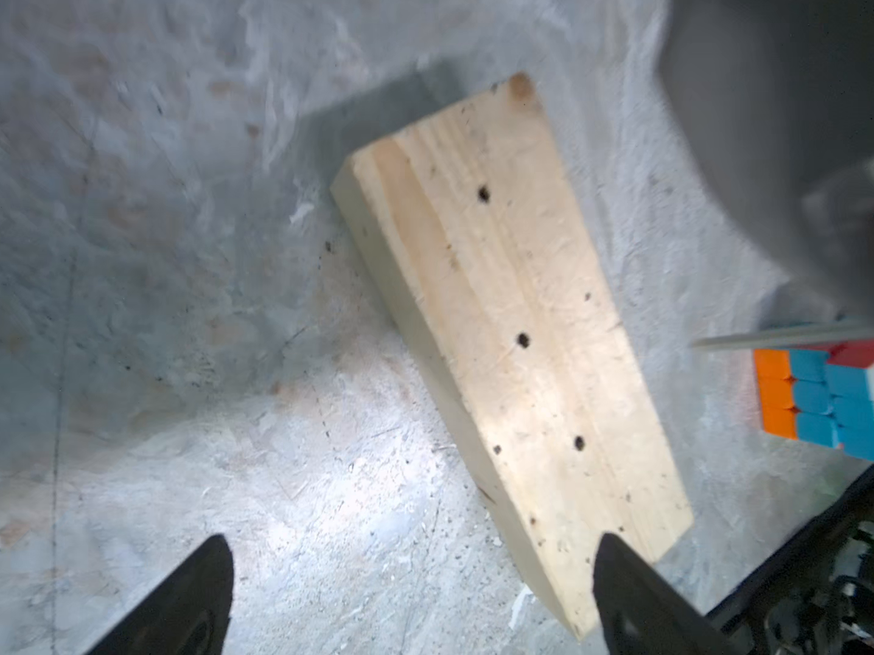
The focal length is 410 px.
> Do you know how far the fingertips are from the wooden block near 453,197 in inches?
4.1
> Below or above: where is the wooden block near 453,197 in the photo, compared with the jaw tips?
above
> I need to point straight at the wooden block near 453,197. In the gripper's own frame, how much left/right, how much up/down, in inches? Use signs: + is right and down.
[0.6, -2.3]
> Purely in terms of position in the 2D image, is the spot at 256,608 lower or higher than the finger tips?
lower
